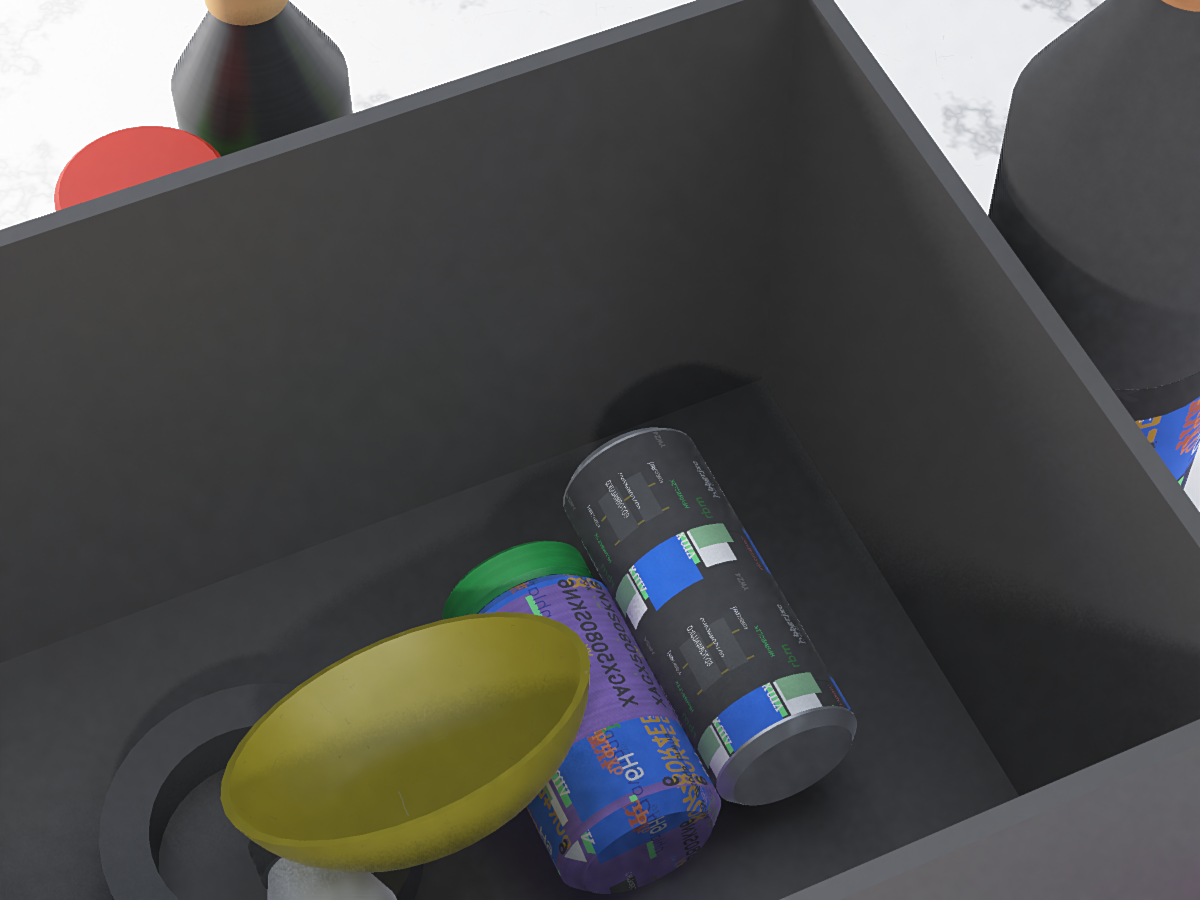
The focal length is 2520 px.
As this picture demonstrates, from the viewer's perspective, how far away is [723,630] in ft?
2.793

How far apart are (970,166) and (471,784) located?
0.395 m

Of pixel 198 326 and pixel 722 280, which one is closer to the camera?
pixel 198 326

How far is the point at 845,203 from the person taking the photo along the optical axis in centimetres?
85.3

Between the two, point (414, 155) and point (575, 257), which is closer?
point (414, 155)

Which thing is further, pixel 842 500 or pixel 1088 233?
pixel 842 500

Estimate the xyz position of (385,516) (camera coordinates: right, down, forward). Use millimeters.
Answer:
(-82, 25, 960)

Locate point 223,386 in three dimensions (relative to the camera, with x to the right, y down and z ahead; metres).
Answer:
(-0.128, -0.022, 0.856)

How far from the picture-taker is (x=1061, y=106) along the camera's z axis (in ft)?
2.460

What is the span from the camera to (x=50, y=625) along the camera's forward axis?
92.0cm

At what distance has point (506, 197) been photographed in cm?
84.4

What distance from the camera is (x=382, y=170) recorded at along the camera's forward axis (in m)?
0.806

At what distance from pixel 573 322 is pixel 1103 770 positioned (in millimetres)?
321

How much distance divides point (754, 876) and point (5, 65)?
1.633 ft

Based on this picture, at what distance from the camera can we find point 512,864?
34.62 inches

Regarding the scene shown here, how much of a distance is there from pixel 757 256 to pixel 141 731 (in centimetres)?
28.4

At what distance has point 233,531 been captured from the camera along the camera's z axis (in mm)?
925
